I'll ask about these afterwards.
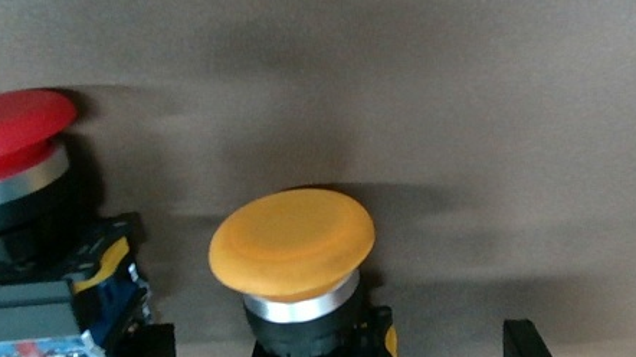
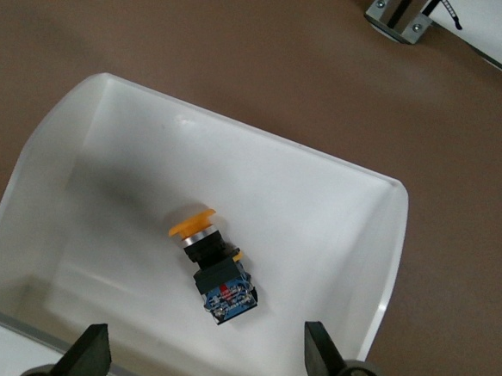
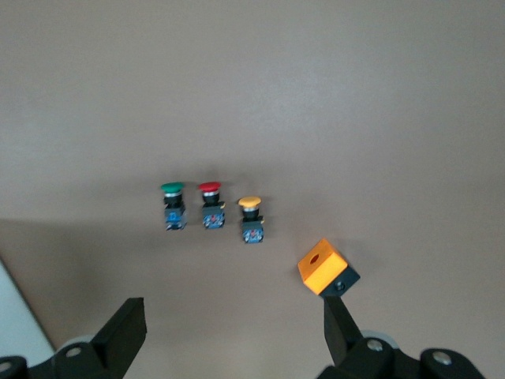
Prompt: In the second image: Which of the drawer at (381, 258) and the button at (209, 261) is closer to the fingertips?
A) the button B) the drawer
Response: A

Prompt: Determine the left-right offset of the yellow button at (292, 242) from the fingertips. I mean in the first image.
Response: 0.9 centimeters left

